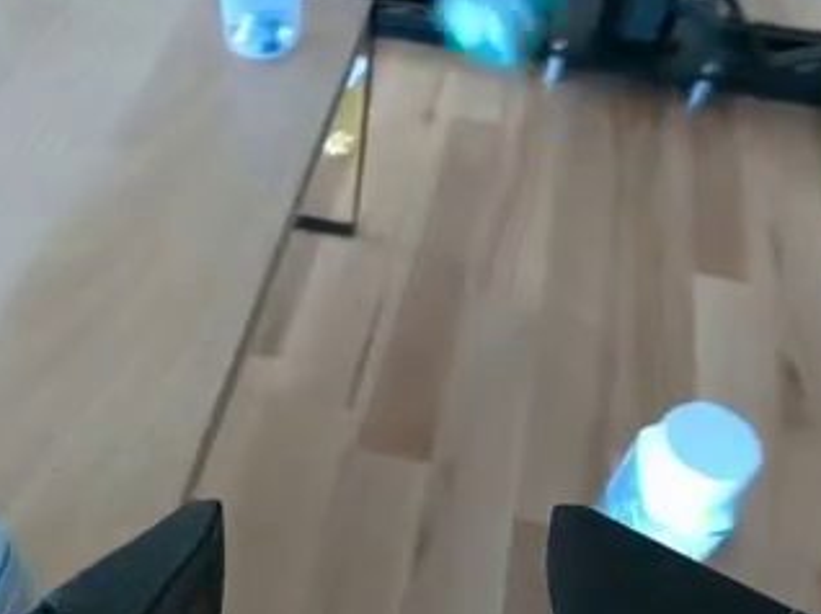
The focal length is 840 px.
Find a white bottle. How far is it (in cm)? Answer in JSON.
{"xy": [690, 468], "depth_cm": 32.1}
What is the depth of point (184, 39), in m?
0.373
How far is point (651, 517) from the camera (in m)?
0.344
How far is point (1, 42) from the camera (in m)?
0.369
